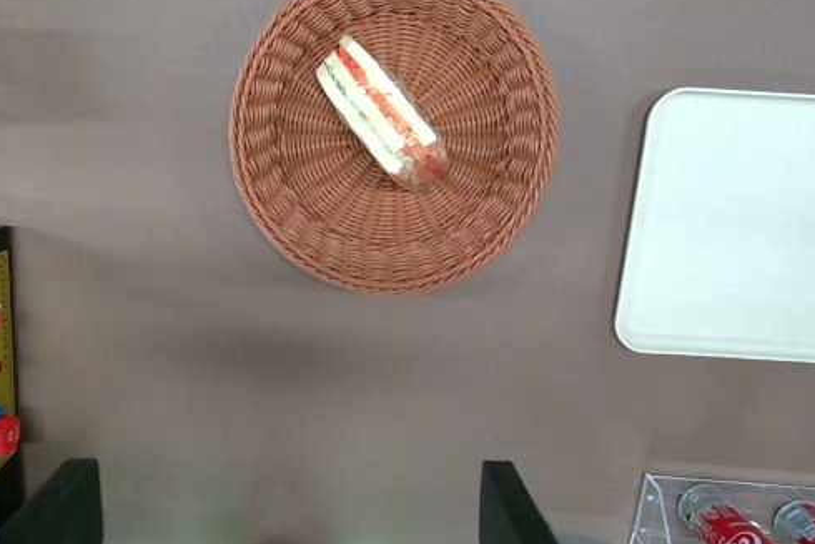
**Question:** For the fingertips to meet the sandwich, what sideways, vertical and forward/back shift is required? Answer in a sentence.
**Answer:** My fingers reach the sandwich once I move 5 centimeters to the right, 11 centimeters up and 39 centimeters forward.

